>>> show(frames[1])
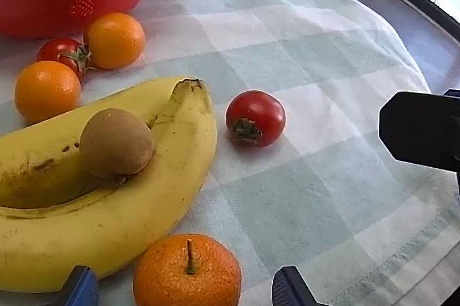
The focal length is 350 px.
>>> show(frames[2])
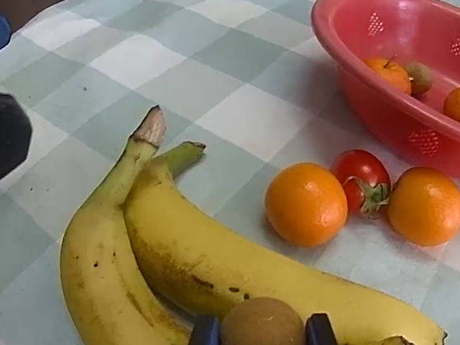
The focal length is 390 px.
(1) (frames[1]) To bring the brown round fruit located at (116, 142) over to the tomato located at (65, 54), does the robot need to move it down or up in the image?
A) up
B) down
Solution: A) up
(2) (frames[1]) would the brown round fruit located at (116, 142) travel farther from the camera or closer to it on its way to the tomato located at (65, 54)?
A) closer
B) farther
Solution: B) farther
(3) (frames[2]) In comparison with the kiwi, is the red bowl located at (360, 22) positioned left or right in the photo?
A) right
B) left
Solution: A) right
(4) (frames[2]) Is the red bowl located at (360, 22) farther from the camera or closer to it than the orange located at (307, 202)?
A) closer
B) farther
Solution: B) farther
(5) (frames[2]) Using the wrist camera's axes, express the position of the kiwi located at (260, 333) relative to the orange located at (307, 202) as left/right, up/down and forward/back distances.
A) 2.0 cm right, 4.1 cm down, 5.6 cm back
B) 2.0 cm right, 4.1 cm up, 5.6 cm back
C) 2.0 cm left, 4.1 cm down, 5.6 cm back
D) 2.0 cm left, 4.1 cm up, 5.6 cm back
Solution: C) 2.0 cm left, 4.1 cm down, 5.6 cm back
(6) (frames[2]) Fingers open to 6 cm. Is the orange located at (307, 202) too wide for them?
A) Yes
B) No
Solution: B) No
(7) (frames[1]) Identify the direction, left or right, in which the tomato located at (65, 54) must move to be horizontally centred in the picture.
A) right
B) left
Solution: A) right
